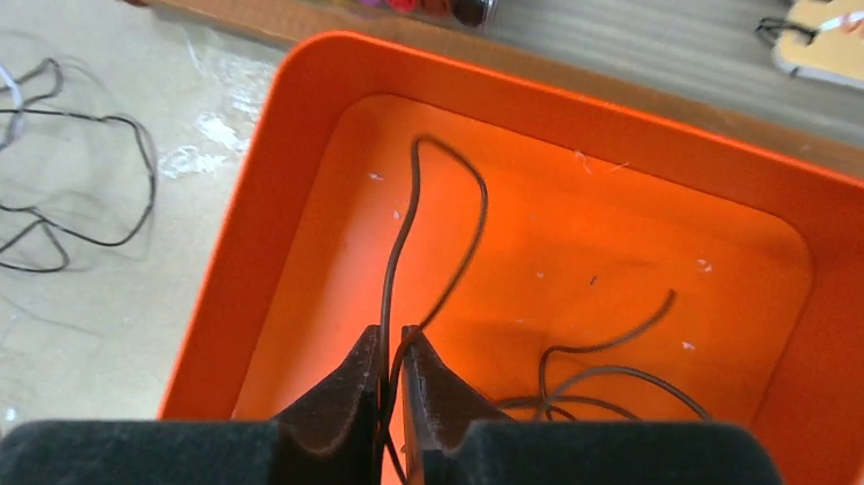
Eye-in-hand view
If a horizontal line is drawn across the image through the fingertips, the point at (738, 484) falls below it.
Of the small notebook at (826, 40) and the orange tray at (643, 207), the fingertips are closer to the orange tray.
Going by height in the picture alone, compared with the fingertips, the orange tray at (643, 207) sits higher.
